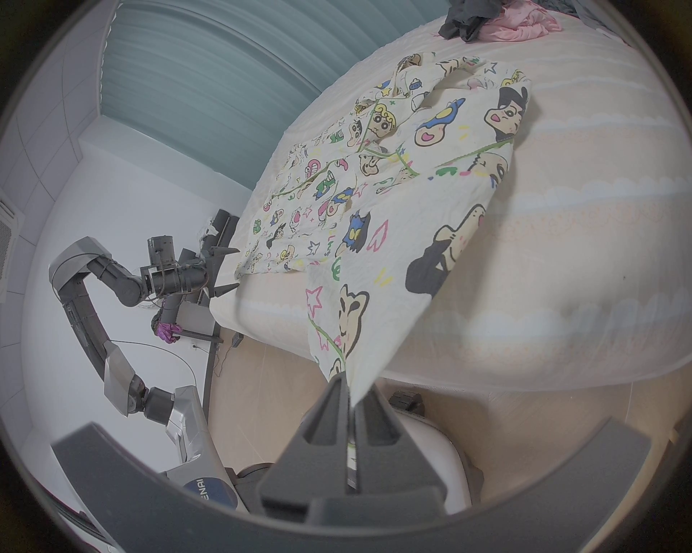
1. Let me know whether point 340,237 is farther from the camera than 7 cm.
yep
